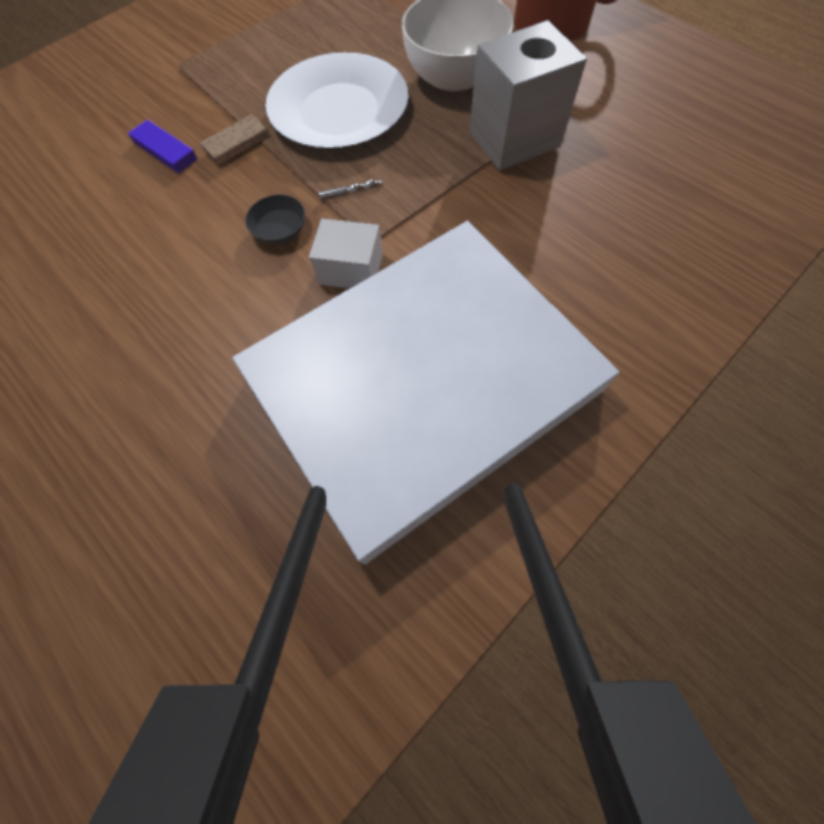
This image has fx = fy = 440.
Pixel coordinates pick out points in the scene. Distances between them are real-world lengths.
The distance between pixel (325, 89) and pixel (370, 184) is 14.8 centimetres.
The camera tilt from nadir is 22°.
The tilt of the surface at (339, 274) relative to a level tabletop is 90°.
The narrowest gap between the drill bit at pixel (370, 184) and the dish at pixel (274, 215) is 2.1 centimetres.
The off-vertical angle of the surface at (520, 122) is 0°.
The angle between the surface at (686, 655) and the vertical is 90°.
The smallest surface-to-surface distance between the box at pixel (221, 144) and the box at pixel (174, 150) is 0.9 centimetres.
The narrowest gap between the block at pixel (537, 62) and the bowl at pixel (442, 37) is 2.8 centimetres.
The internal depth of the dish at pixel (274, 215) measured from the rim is 1.1 centimetres.
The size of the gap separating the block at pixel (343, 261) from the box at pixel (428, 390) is 0.9 centimetres.
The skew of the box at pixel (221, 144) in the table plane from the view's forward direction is 54°.
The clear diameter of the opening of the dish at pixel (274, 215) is 5.1 centimetres.
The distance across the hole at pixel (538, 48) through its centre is 3.0 centimetres.
